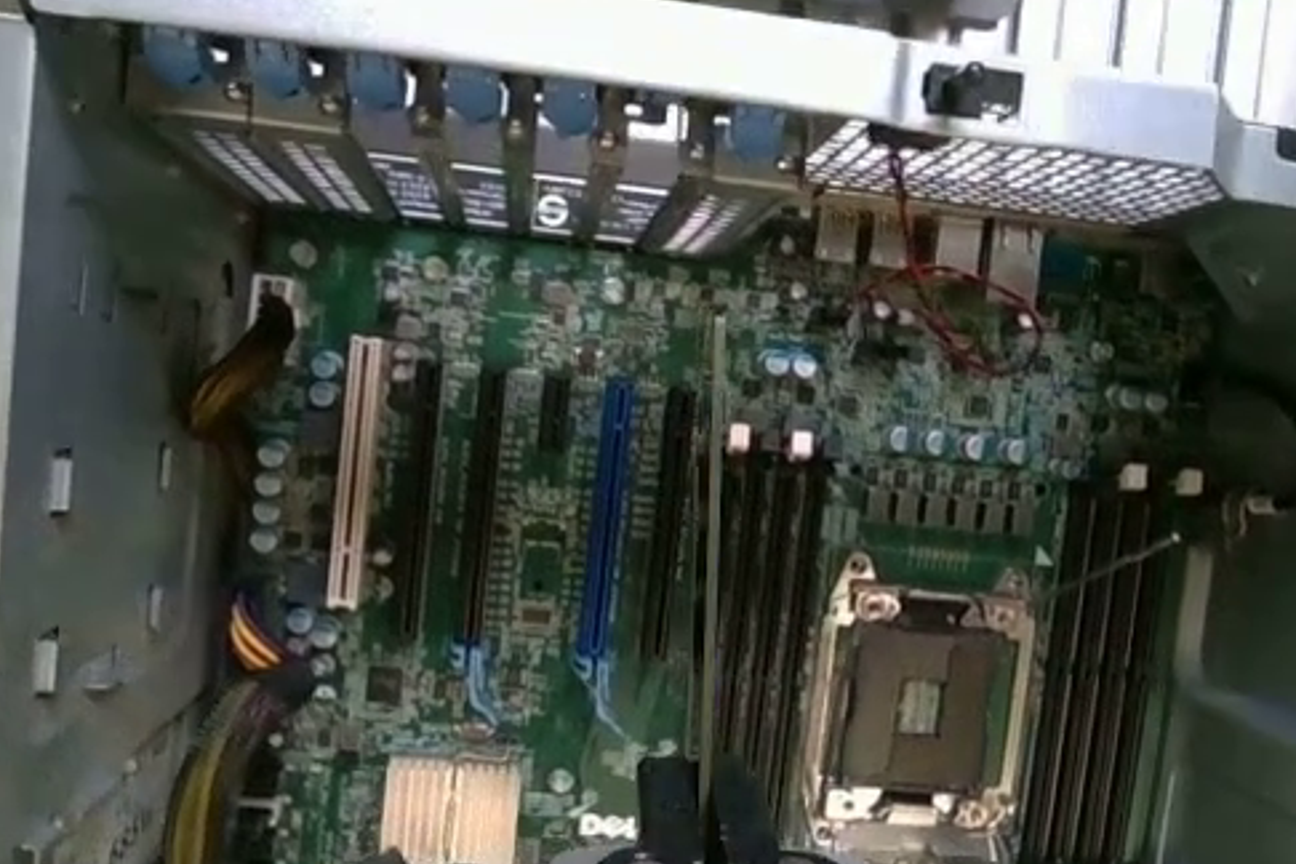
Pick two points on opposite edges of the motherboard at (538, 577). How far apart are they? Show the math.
Real size ≈ 27.8 cm
Edges: (243, 572), (1053, 587)
Size in the image = √((1053 - 243)² + (587 - 572)²) = 810 px
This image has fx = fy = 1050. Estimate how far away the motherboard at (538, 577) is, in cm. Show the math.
Distance from the camera = focal length · real size / size in the image = 1050 · 27.8 / 810 = 36.0 cm
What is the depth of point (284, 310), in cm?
29.2
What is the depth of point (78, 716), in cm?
24.3
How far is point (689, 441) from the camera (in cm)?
34.7
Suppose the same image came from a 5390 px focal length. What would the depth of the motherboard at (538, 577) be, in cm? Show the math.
Distance from the camera = focal length · real size / size in the image = 5390 · 27.8 / 810 = 185.0 cm
